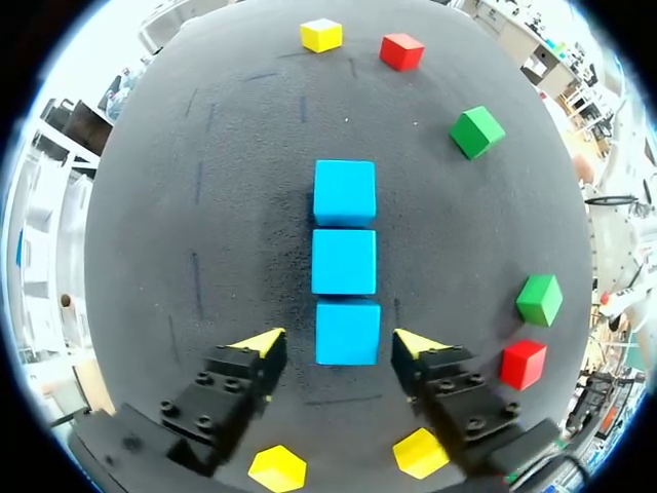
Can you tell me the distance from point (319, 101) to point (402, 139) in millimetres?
72

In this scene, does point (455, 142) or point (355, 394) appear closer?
point (355, 394)

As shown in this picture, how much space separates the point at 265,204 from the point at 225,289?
0.061m

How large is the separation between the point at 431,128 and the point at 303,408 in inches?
9.00

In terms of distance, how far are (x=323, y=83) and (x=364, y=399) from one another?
0.245 meters

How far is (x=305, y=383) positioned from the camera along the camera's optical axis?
12.0 cm

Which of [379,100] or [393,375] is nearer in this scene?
[393,375]

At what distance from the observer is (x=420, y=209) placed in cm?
13.4

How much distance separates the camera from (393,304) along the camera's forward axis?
0.127 metres

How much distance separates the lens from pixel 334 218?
10.7 cm

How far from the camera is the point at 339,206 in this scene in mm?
102

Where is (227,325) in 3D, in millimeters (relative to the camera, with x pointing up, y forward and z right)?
(-48, 122, -73)

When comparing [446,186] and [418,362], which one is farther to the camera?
[446,186]

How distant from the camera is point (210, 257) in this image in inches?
4.99

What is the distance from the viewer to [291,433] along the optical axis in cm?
11.4

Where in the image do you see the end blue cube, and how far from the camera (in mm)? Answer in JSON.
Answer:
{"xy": [348, 331], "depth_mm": 95}

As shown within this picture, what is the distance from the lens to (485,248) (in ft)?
0.434

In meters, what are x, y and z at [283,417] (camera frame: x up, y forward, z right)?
(-0.118, 0.116, -0.039)
